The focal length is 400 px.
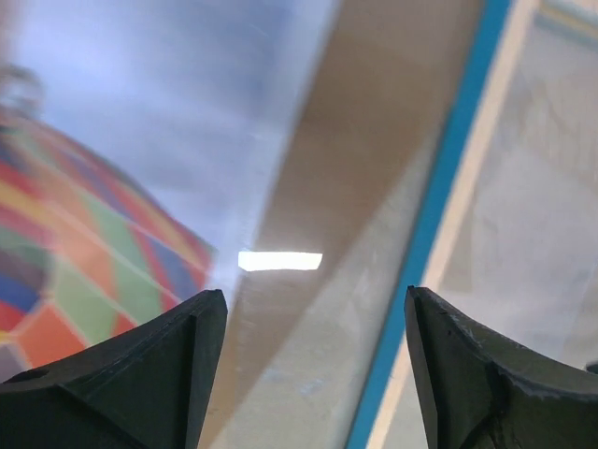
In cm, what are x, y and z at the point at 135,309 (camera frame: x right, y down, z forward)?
(-8.0, 4.2, 20.4)

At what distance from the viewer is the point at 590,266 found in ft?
1.028

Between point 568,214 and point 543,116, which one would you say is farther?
point 568,214

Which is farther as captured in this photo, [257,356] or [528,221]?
[528,221]

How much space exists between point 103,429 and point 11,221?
0.434 feet

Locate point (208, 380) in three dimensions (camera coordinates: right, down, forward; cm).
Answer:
(-2.8, 5.0, 13.1)

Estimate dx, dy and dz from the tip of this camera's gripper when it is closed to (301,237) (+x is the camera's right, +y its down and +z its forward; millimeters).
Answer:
(-5, -20, 69)

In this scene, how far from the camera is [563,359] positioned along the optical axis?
1.180 ft

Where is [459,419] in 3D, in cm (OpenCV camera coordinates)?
(3.8, 4.6, 9.1)

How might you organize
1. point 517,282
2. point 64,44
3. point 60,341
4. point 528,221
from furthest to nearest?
point 517,282, point 528,221, point 60,341, point 64,44

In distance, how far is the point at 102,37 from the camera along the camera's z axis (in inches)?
6.12

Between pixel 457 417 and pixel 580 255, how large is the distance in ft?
0.936

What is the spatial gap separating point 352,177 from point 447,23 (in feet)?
0.292

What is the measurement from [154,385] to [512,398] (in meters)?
0.075

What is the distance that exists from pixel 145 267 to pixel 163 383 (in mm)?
109

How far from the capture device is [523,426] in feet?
0.195

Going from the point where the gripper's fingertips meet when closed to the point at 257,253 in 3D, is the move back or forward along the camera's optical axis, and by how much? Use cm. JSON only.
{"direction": "forward", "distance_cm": 6.4}

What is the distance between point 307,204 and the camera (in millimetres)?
210

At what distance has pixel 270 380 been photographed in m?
0.254

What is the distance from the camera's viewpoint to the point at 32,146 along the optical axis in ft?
0.536

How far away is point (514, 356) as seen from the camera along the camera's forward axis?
0.260ft

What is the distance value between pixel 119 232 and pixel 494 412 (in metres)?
0.167

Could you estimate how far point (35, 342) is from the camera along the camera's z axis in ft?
0.644

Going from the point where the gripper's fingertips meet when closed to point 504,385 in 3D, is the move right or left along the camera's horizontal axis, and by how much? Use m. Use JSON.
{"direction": "right", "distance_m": 0.029}

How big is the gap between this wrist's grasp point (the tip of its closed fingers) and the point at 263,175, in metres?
0.073

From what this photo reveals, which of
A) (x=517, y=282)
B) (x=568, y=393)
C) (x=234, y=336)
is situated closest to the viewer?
(x=568, y=393)
